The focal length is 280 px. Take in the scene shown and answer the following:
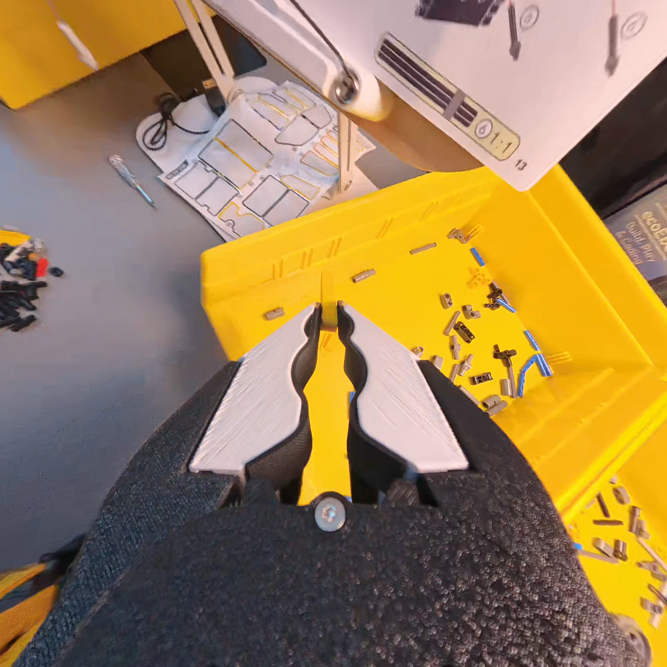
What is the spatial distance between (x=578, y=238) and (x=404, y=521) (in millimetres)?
283

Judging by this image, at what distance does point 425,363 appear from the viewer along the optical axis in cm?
9.3

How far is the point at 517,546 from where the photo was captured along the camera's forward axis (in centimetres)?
5.1

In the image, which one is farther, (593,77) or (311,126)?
(311,126)

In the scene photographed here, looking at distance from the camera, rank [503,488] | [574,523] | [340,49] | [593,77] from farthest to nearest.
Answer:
1. [574,523]
2. [340,49]
3. [593,77]
4. [503,488]

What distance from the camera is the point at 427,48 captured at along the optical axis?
105 millimetres

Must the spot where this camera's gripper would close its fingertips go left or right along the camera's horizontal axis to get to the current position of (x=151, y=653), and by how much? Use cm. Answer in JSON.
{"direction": "left", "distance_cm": 2.4}

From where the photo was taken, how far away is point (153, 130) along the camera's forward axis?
0.903ft

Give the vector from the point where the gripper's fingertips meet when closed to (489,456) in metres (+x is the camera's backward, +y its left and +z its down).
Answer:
(0.087, -0.037, 0.043)

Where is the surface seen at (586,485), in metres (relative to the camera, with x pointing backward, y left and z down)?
(-0.159, -0.143, 0.086)

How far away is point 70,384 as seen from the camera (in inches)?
8.33

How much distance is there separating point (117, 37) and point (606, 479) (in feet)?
1.77

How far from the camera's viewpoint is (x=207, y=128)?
286 millimetres

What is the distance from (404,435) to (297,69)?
0.15 m

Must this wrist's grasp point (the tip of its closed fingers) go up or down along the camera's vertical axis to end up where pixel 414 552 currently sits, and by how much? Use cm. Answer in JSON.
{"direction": "down", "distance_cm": 5.1}

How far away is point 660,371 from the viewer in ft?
0.70

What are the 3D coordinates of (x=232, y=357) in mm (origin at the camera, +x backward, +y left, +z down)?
(-189, 68, 16)

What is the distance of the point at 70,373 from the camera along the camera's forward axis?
0.21 m

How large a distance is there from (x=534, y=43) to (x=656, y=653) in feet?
1.44

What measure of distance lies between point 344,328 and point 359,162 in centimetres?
26.9

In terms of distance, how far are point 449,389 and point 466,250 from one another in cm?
27.6

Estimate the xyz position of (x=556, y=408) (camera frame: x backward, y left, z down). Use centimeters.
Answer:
(-22.9, -18.2, 6.1)

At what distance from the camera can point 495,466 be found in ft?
0.21

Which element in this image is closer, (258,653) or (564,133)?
(258,653)

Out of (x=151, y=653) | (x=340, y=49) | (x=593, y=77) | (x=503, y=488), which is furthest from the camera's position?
(x=340, y=49)

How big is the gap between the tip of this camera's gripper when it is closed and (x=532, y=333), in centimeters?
25.5
